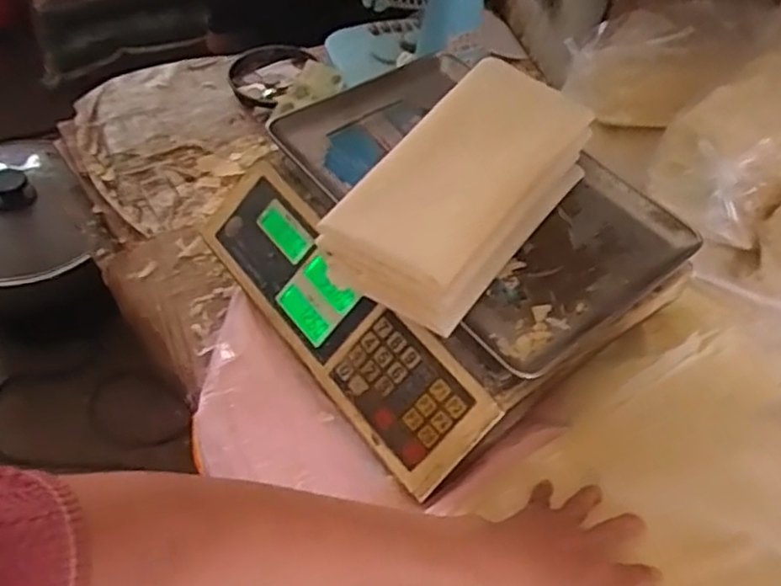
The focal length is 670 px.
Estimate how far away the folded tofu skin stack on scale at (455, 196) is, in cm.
55.1
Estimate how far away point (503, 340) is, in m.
0.55
